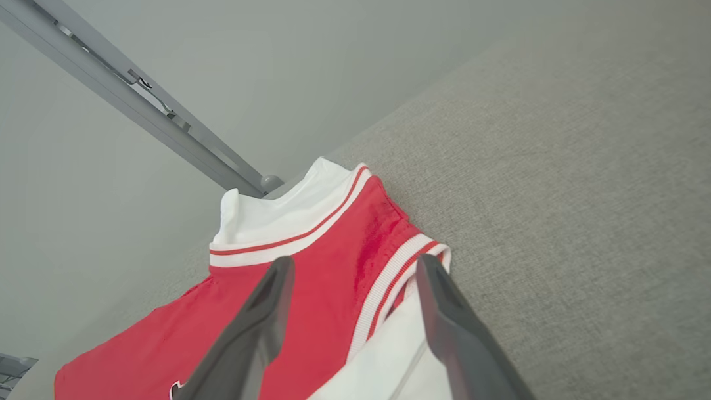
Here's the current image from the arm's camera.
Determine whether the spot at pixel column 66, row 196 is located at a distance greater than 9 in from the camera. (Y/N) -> Y.
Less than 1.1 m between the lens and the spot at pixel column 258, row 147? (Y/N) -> Y.
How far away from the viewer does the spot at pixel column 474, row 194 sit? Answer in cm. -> ~18.1 cm.
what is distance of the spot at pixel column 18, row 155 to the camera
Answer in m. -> ~0.517 m.
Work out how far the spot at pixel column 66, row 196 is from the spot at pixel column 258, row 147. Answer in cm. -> ~36.8 cm.
